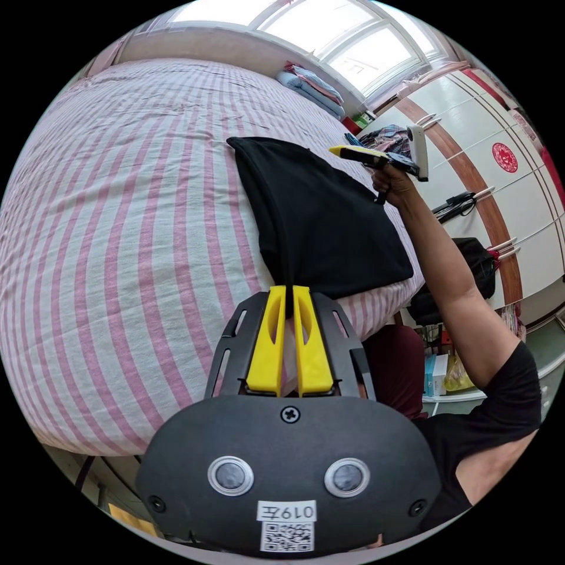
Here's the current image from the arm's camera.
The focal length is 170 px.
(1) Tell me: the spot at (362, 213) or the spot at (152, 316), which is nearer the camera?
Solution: spot at (152, 316)
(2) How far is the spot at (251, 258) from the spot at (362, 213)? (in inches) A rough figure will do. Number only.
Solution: 18
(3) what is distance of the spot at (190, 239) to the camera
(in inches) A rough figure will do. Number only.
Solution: 8
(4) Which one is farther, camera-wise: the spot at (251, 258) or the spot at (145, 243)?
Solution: spot at (251, 258)
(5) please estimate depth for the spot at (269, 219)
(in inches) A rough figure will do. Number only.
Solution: 10
